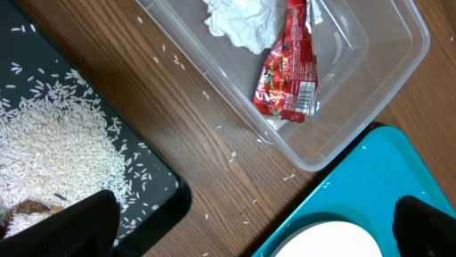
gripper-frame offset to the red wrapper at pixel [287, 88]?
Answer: Go 3.3 cm right, 5.1 cm down and 21.9 cm forward.
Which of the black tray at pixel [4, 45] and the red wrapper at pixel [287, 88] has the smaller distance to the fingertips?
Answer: Go with the red wrapper.
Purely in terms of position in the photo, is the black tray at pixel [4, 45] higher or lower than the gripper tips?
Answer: In the photo, the black tray at pixel [4, 45] appears higher than the gripper tips.
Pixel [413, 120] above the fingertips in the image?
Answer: Yes.
